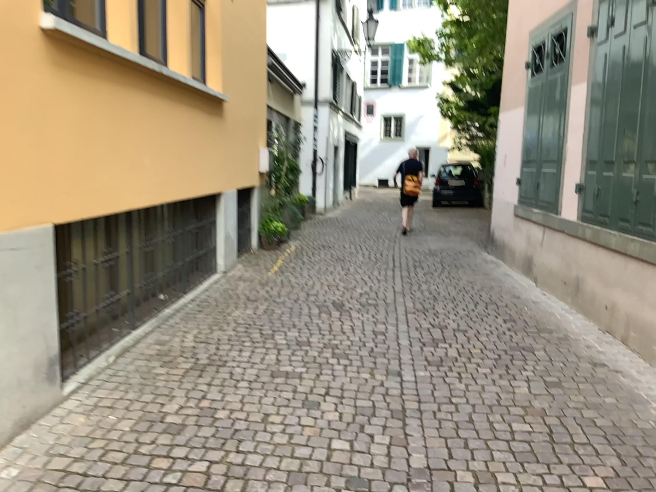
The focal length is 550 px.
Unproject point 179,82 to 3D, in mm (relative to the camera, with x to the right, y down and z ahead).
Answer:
(-1256, -1441, 4789)

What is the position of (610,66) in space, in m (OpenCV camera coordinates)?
(2.40, -1.50, 4.57)

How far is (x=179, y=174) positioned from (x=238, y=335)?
5.23ft

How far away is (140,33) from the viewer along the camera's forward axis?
411 cm

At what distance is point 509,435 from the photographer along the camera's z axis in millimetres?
2904

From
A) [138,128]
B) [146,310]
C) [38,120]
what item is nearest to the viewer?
[38,120]

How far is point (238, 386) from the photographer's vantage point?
340cm

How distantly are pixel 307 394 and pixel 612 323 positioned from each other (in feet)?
8.77

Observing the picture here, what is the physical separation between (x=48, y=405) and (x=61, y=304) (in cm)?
59

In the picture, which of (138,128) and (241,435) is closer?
(241,435)

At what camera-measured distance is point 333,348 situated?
415 centimetres

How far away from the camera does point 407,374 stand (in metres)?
3.71

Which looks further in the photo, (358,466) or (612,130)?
(612,130)

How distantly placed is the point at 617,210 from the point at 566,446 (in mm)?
2396

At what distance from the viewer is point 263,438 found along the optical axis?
2801mm

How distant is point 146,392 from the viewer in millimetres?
3273

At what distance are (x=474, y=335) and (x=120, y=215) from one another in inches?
116

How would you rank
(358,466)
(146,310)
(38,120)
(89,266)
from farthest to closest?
(146,310) → (89,266) → (38,120) → (358,466)

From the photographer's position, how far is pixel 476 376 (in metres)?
3.68

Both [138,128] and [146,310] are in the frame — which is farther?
[146,310]

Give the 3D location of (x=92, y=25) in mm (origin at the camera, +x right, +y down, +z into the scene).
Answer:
(-1413, -1353, 3348)

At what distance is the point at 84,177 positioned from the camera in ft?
10.7

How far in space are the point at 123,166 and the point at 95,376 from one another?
1418 millimetres
